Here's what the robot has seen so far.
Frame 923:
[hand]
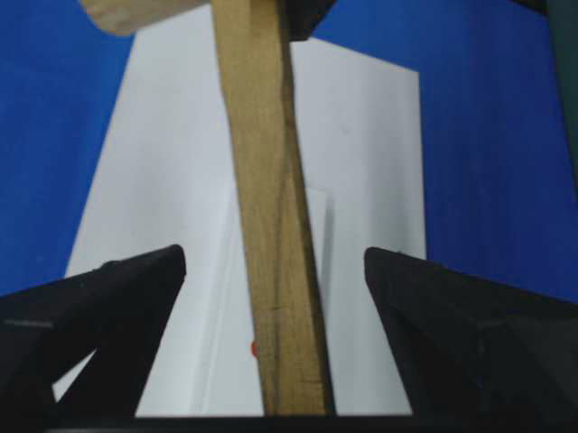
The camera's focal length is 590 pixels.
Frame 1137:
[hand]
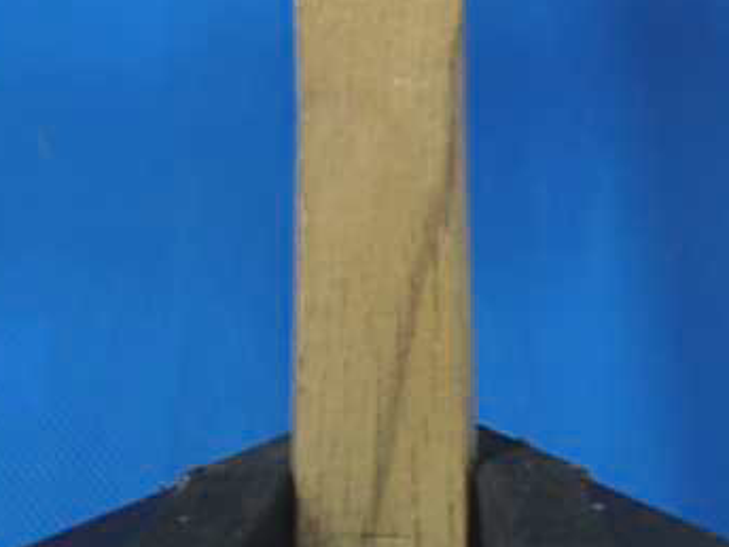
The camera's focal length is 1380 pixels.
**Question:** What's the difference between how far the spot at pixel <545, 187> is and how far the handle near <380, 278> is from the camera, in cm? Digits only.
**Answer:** 15.4

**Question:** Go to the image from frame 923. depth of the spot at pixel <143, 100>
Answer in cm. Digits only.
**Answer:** 40.8

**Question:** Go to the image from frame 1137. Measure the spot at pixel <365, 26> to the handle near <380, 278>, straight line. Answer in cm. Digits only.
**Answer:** 2.4

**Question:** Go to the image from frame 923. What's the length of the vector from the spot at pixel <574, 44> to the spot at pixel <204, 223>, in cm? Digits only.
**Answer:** 41.1

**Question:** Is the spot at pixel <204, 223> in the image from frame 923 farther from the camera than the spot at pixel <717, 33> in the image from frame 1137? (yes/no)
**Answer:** Yes

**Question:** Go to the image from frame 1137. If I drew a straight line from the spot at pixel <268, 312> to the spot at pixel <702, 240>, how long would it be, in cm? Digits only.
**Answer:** 8.7

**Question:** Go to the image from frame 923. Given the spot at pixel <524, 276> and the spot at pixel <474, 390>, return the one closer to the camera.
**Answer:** spot at pixel <474, 390>

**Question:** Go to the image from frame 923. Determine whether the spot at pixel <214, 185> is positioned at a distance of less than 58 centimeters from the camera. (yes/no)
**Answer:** Yes

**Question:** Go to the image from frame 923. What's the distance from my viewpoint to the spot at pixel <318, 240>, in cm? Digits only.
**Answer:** 38.2

